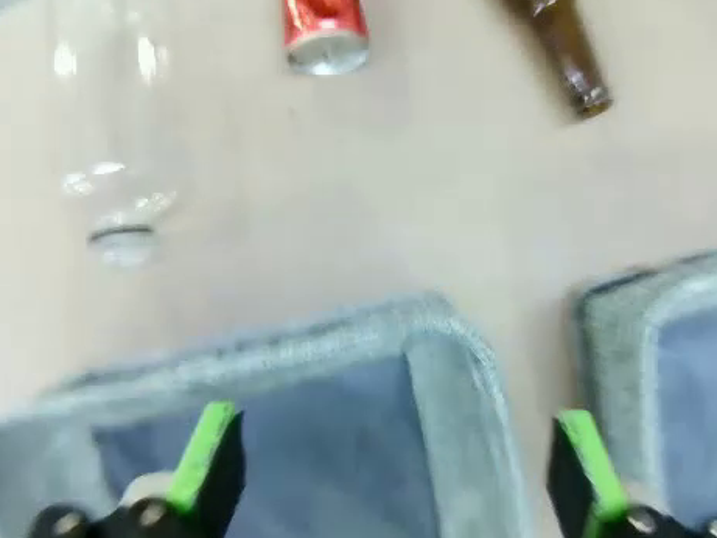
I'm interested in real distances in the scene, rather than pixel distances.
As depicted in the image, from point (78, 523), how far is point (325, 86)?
1.040 feet

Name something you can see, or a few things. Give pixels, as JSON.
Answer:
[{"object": "clear bottle", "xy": [108, 87]}]

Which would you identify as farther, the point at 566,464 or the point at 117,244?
the point at 117,244

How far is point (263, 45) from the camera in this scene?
1.180ft

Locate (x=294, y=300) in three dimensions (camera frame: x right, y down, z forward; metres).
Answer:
(-0.040, 0.020, 0.350)

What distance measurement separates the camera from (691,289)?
0.231 m

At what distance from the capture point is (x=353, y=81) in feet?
1.161

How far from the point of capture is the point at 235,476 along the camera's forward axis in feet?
0.411

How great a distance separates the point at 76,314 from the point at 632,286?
354 millimetres

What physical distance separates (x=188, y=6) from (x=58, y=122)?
0.128 meters

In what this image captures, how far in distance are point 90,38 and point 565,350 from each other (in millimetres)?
404

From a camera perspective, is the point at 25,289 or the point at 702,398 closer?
the point at 702,398

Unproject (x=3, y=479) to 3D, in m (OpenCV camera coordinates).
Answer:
(-0.208, 0.122, 0.268)

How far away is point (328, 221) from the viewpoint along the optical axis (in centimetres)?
35.1

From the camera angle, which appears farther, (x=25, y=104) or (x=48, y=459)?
(x=25, y=104)

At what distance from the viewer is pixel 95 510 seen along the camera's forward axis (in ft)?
1.090

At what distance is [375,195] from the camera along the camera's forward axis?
1.146ft

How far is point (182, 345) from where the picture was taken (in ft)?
1.159
